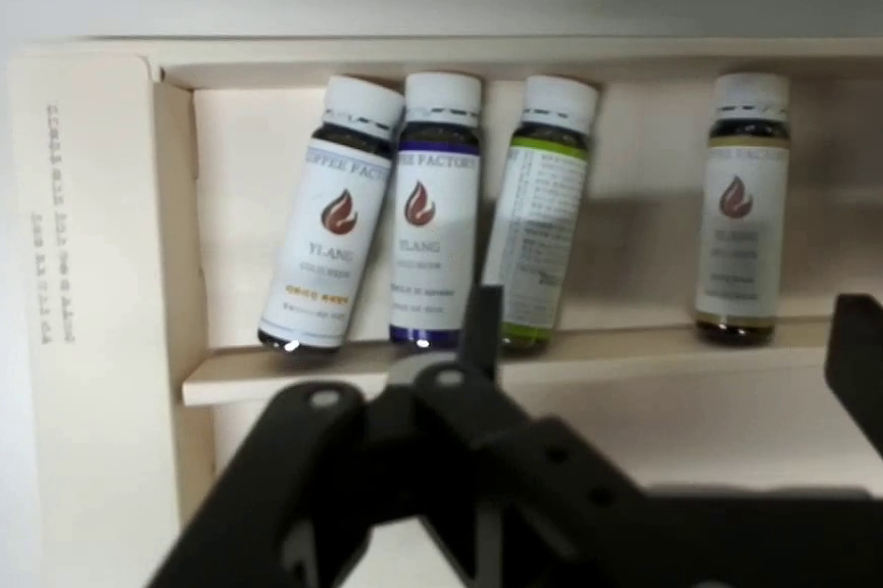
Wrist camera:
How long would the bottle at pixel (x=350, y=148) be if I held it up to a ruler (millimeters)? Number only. 79
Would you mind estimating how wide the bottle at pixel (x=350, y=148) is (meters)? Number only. 0.023
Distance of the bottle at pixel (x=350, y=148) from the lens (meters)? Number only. 0.207
